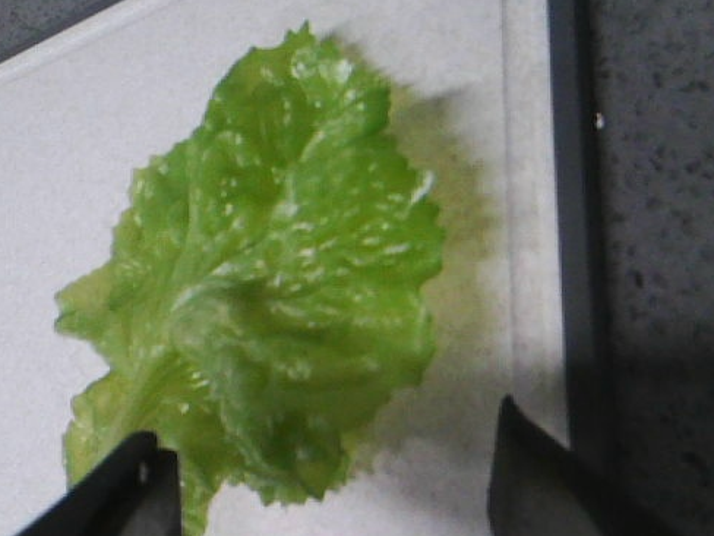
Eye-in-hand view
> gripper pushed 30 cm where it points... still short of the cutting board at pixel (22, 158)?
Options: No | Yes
No
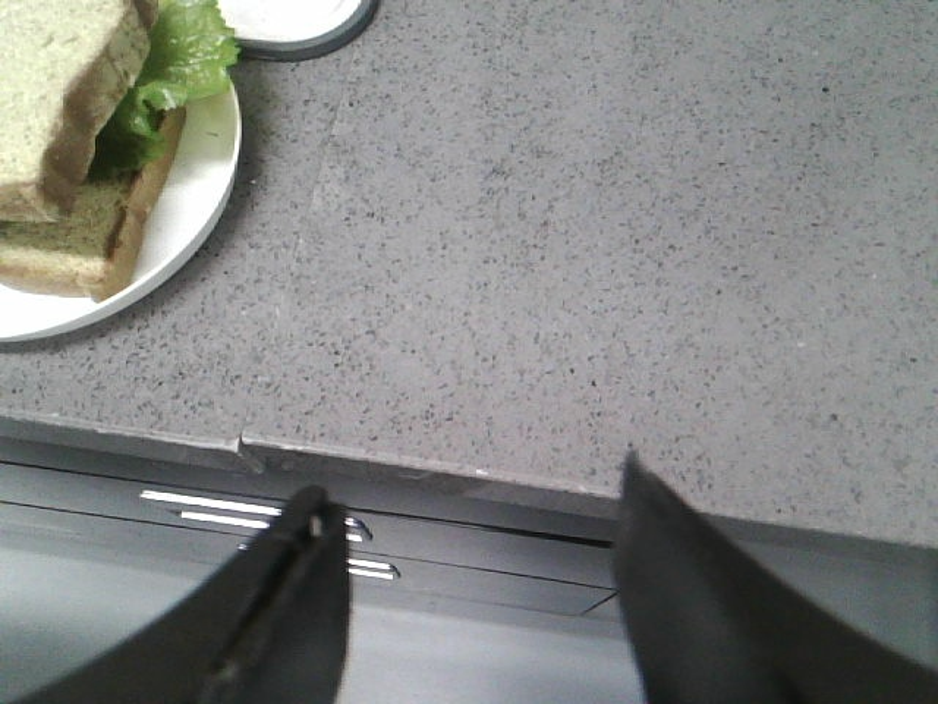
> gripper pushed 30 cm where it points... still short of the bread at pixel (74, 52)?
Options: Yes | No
No
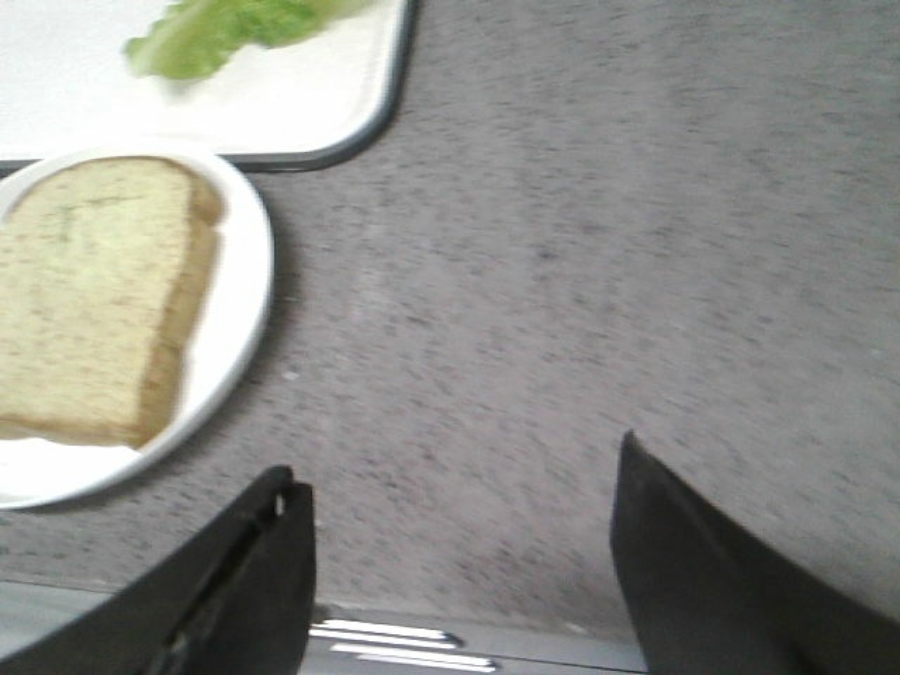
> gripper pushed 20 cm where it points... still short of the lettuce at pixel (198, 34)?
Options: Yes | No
Yes
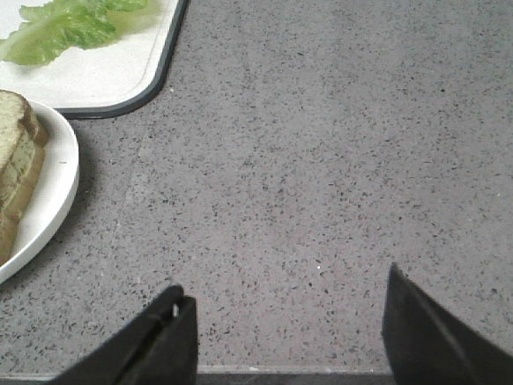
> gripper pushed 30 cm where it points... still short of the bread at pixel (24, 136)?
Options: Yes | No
No
